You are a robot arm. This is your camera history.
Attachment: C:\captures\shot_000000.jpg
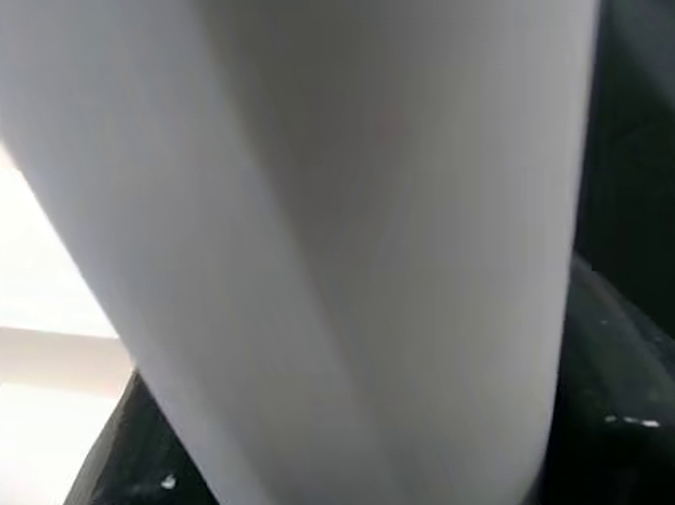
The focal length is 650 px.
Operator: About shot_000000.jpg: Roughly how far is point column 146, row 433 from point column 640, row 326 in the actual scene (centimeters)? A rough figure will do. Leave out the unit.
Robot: 5
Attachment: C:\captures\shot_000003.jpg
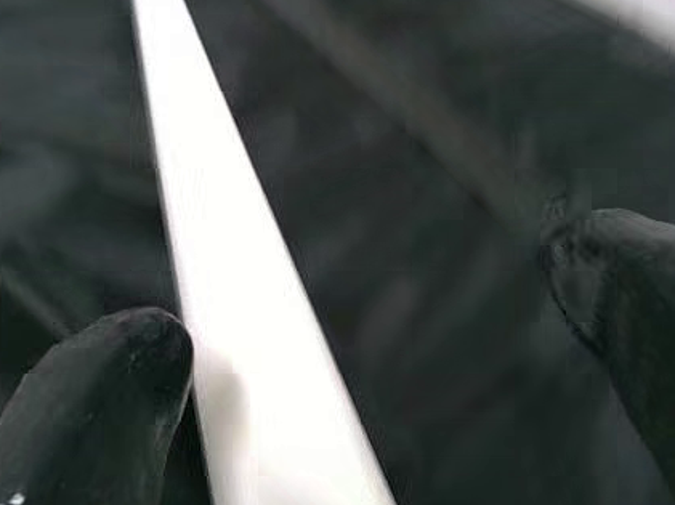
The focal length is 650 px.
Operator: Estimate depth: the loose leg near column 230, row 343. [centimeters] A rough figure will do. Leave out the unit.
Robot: 12
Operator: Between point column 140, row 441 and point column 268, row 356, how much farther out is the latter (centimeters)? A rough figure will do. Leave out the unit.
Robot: 5
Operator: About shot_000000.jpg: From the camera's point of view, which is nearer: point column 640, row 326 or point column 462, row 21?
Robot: point column 462, row 21
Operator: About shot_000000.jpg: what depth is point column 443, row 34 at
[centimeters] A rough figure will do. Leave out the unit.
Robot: 5
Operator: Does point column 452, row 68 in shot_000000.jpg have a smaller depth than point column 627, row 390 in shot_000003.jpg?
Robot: Yes
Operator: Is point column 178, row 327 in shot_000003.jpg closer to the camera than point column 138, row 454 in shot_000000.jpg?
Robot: No
